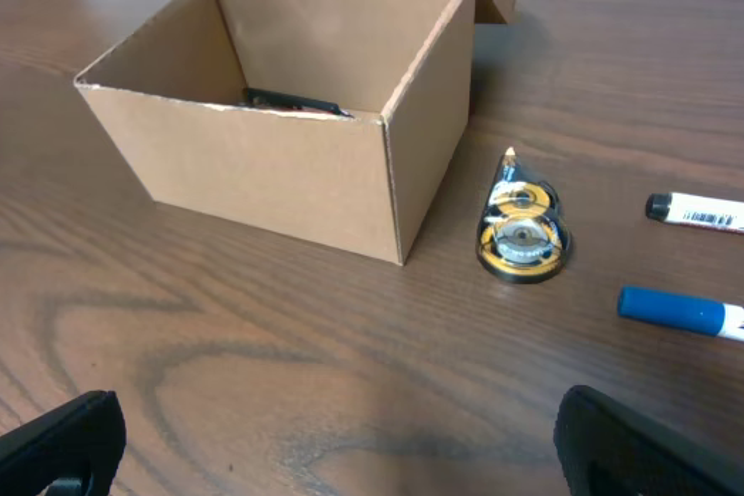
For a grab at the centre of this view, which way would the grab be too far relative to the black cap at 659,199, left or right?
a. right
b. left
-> b. left
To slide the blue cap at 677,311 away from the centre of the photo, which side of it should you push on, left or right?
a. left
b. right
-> a. left
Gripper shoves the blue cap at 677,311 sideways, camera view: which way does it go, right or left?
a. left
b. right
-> b. right
